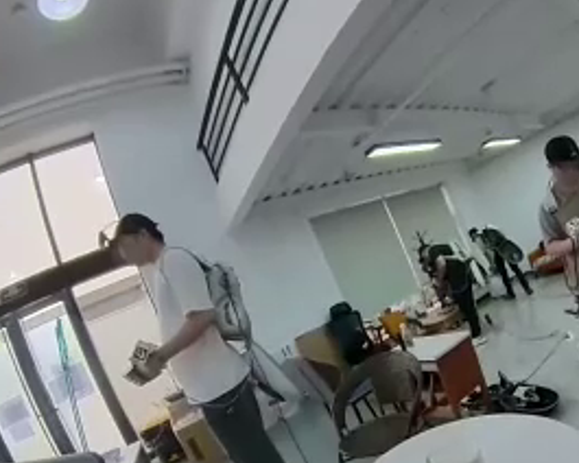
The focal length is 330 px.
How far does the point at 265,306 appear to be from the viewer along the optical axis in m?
4.350

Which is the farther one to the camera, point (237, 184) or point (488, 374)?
point (237, 184)

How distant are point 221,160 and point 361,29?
2830 mm

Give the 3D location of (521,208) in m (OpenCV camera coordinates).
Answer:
(3.762, -0.568, 4.825)

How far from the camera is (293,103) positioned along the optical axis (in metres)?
2.393

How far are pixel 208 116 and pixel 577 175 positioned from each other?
394.3 cm

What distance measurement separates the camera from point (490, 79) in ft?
11.411

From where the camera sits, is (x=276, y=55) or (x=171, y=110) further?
(x=171, y=110)

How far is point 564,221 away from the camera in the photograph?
1519mm

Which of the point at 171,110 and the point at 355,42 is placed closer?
the point at 355,42

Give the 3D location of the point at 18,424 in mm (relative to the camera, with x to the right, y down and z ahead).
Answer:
(-3506, 2145, 3029)

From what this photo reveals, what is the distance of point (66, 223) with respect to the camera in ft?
13.855

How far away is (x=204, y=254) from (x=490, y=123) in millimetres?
4474

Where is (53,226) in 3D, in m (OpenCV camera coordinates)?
(-3.222, -0.233, 4.150)

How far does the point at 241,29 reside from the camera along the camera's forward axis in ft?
10.015

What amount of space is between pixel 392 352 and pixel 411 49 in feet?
8.050

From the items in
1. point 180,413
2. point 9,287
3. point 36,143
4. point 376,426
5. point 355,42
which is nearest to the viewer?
point 376,426

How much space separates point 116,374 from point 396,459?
414.1cm

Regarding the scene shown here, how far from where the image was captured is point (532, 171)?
4650mm

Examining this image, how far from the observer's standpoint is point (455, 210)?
5853 millimetres

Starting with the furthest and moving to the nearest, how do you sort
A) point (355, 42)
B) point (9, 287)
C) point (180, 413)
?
point (9, 287)
point (180, 413)
point (355, 42)

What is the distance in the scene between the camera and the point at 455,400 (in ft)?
5.691

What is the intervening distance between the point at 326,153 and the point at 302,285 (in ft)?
5.919
